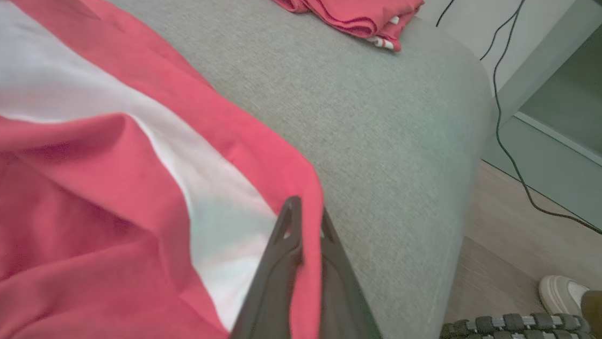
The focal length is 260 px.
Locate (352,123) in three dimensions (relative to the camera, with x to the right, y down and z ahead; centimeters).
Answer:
(3.8, -3.4, 19.4)

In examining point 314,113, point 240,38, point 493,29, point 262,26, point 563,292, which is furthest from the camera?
point 493,29

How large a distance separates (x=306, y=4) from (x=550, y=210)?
0.871 meters

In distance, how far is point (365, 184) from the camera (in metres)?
0.168

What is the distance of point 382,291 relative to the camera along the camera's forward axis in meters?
0.136

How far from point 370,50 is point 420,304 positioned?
23.2 cm

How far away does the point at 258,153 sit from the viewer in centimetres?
12.1

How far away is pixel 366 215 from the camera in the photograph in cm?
15.6

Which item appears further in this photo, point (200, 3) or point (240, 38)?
point (200, 3)

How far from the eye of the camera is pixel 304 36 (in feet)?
0.815

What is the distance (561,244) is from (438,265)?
77.6 cm

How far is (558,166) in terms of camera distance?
0.700 m

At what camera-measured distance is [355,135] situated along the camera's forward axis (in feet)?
0.620

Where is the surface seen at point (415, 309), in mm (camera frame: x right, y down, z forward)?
(65, 80, 143)

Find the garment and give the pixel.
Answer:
(93, 192)

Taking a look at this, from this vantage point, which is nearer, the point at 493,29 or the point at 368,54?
the point at 368,54

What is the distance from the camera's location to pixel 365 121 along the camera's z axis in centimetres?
20.1

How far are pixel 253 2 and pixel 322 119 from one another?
0.167 metres
